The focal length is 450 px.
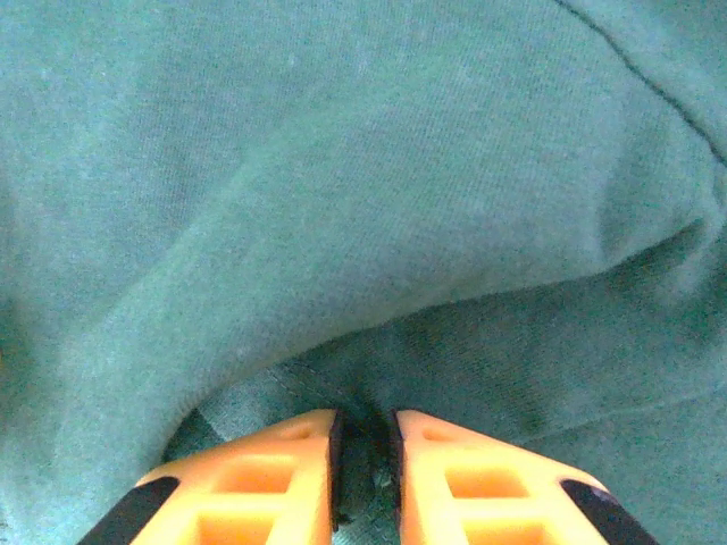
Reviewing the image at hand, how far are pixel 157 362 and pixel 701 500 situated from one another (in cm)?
10.7

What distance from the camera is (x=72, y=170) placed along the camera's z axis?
103 millimetres

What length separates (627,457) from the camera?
0.09 metres

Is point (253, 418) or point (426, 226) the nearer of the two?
point (426, 226)

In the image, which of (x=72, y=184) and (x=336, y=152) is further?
(x=72, y=184)

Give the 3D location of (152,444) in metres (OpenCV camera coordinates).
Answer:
(-0.035, 0.029, 0.075)

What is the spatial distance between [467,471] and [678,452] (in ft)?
0.16

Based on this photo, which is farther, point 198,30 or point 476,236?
point 198,30

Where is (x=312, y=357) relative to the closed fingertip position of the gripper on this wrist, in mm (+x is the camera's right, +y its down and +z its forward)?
(-12, -16, 1)

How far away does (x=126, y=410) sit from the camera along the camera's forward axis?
0.08 m

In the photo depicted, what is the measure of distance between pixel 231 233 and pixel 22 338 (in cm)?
6.2

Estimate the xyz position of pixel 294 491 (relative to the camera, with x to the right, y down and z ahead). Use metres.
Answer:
(-0.009, 0.030, 0.062)

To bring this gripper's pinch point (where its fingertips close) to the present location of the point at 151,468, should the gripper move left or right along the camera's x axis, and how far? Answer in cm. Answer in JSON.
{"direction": "left", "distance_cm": 3.7}

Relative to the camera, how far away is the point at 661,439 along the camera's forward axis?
88mm

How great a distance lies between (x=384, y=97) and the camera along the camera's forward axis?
0.08m

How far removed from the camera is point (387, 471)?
0.300 feet

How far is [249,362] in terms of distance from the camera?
7.2cm

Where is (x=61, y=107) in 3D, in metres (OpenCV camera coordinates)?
(-0.071, -0.039, 0.105)

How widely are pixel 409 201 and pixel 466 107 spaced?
0.065 ft

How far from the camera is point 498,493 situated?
0.07m

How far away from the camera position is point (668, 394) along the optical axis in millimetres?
84

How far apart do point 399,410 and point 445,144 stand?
0.169 ft

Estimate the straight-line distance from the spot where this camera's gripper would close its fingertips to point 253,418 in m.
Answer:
0.03

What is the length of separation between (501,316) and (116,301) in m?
0.09
